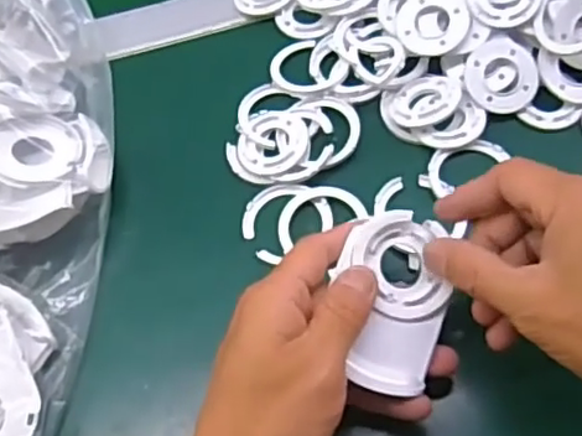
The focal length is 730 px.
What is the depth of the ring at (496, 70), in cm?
44.7
